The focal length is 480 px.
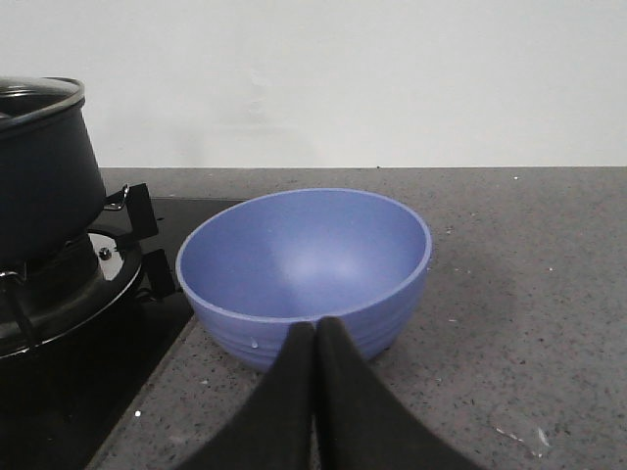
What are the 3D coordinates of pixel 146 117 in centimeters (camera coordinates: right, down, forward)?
(-21.6, -13.7, 61.0)

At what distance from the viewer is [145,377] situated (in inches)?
11.55

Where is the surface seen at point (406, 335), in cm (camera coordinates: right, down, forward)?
(5.7, 7.1, 30.7)

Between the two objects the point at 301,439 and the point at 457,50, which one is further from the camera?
the point at 457,50

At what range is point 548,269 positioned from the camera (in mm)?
358

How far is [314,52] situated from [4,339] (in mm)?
396

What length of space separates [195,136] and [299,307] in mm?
359

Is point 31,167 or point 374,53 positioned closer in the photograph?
point 31,167

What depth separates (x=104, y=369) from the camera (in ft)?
0.991

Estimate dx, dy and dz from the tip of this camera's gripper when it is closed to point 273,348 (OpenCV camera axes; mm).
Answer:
(-21, 27, 112)

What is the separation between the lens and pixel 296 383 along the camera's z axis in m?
0.084

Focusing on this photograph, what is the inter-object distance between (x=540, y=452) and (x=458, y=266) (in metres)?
0.159

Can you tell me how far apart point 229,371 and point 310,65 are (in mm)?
365

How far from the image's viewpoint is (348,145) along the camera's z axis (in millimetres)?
574

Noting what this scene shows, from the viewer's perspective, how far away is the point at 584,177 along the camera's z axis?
48.7 cm

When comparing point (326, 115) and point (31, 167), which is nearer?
point (31, 167)

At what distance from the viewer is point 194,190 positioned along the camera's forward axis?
1.798 ft

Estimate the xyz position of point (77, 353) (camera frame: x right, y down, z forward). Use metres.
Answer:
(-0.156, 0.084, 0.315)

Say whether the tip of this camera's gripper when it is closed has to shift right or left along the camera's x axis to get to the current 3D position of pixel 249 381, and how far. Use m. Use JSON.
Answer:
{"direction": "left", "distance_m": 0.041}

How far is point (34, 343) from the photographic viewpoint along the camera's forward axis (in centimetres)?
31.4

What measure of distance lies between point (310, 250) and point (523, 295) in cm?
15.1

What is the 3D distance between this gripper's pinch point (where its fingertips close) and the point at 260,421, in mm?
46

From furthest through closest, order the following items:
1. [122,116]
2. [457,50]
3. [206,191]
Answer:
[122,116], [206,191], [457,50]

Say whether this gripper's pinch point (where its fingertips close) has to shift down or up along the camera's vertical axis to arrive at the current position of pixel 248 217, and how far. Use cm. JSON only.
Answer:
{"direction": "up", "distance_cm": 3.7}

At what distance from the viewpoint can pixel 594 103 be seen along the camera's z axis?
1.637 ft

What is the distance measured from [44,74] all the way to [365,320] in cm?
58.2

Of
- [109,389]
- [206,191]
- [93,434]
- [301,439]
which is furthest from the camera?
[206,191]
